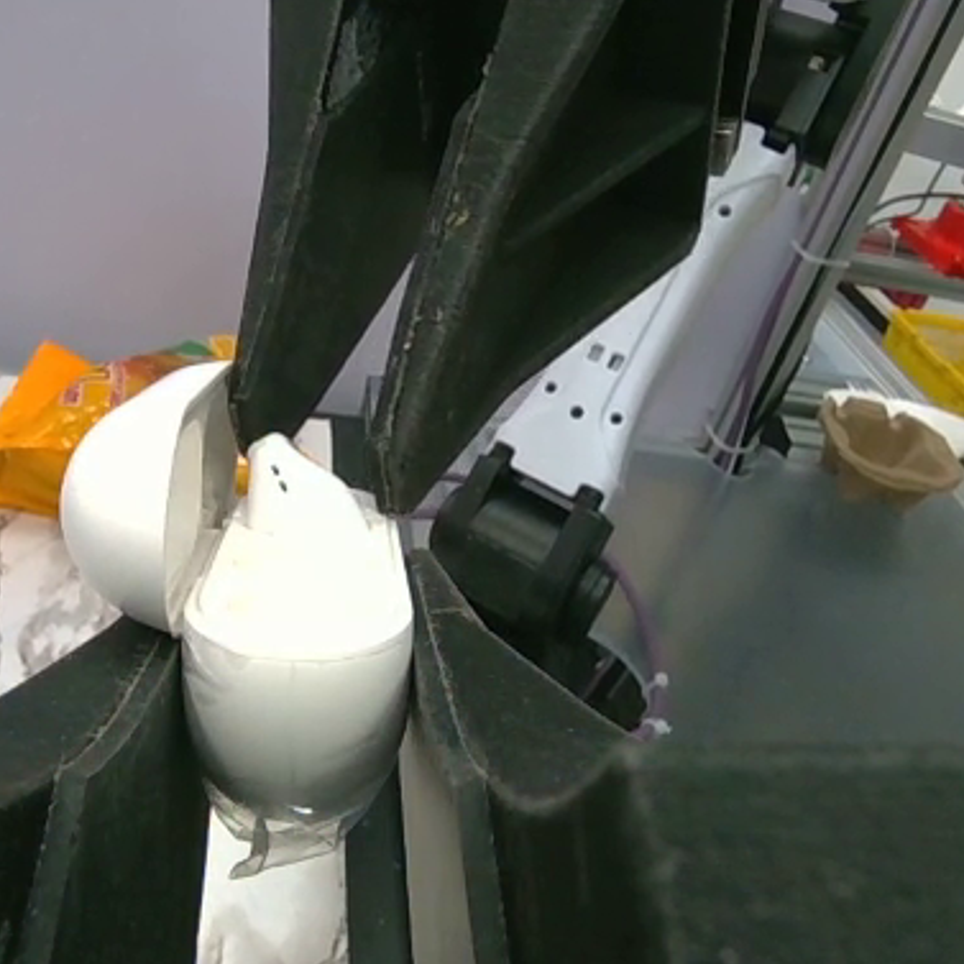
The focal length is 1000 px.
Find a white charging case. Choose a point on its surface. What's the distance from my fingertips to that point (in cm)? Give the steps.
Where the fingertips would meet: at (309, 576), depth ≈ 14.9 cm
White charging case: at (279, 584), depth ≈ 10.4 cm
Ahead = object depth - fingertip depth = 10.4 - 14.9 = -4.5 cm
Right of the fingertips ≈ -0.1 cm
Down from the fingertips ≈ -0.5 cm
Total distance = sqrt(ahead^2 + right^2 + down^2) = sqrt((-4.5)^2 + (-0.1)^2 + (-0.5)^2) = 4.5 cm
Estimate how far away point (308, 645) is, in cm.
9.5
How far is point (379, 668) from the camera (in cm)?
9.7
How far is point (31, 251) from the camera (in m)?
0.721
